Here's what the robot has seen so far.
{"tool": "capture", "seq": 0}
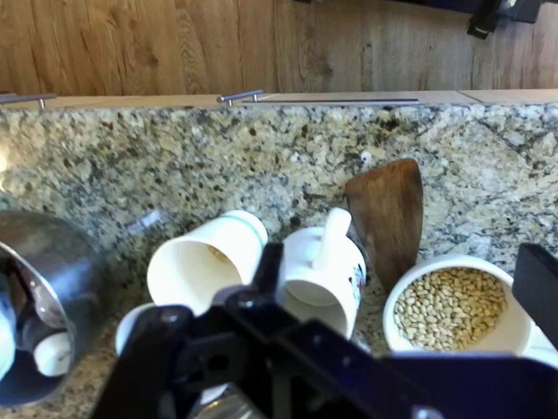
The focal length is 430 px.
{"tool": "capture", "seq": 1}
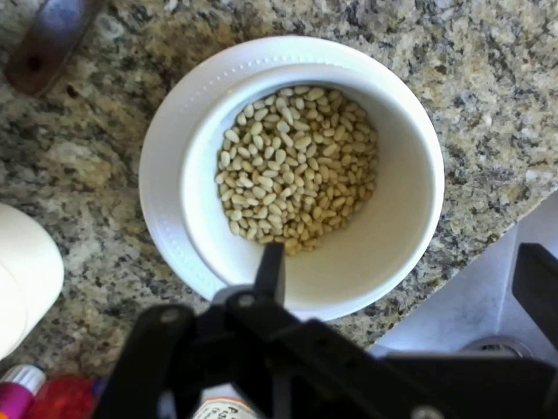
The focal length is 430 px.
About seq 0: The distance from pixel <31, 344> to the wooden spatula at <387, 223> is 15.6 inches.
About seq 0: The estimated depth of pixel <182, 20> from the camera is 50.3 inches.
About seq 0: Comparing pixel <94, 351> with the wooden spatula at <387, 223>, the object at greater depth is pixel <94, 351>.
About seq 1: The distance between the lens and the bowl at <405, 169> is 9.1 inches.
